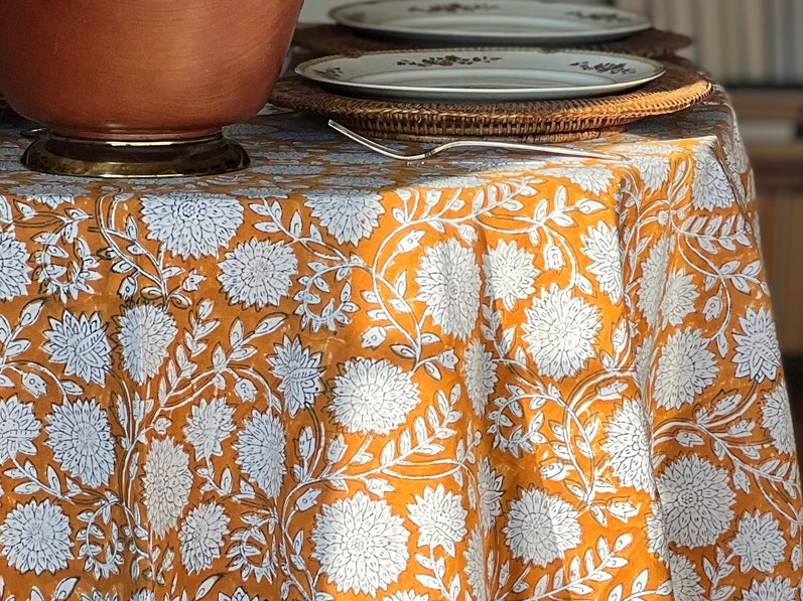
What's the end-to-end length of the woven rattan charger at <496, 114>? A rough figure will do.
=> 1 foot
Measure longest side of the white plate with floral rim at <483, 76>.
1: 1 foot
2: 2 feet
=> 1
